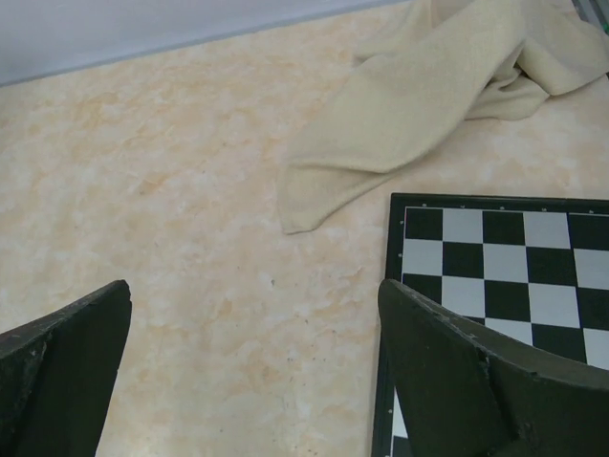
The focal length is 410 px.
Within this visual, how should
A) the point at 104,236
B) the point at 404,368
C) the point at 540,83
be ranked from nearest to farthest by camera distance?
the point at 404,368 → the point at 540,83 → the point at 104,236

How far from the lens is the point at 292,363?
0.403 meters

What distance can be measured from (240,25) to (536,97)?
0.424m

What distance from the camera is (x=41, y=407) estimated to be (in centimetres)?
8.2

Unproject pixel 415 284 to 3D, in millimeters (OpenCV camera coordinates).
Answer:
(102, 52, 397)

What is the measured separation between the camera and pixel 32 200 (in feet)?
1.822

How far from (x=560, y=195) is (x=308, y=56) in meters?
0.356

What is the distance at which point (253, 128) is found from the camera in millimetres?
541

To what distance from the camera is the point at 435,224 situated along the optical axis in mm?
420

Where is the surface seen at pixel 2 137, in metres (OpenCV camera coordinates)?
(-0.494, -0.150, 0.627)

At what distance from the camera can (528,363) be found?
0.081 metres

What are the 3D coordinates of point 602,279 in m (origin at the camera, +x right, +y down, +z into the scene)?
(0.253, 0.044, 0.374)

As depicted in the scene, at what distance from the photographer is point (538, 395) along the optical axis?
67 millimetres

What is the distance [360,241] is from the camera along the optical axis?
0.448 m

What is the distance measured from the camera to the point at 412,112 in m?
0.447

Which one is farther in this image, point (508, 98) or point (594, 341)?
point (508, 98)

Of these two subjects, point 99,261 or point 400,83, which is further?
point 99,261

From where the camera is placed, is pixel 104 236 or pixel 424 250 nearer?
pixel 424 250

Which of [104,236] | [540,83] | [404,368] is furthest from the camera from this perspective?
[104,236]

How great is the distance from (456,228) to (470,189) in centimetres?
6.2

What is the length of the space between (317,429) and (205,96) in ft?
1.491

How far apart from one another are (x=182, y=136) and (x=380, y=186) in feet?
0.911

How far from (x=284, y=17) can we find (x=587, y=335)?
1.820 feet
